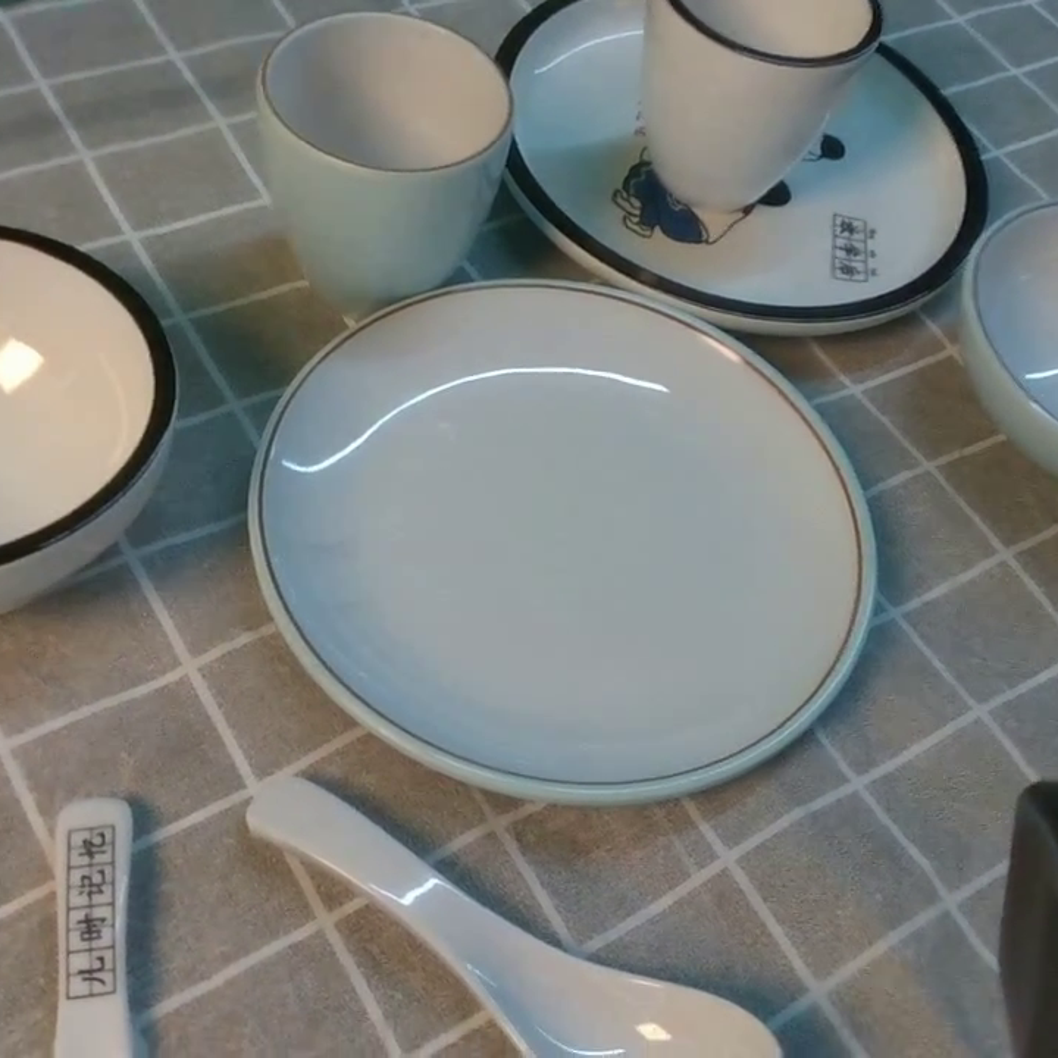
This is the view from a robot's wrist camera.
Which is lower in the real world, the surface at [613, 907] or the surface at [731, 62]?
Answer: the surface at [613, 907]
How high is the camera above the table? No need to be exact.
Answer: 13in
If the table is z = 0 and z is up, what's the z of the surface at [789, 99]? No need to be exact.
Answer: 3in
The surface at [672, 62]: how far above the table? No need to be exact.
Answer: 3in
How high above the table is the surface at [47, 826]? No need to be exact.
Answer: 0in
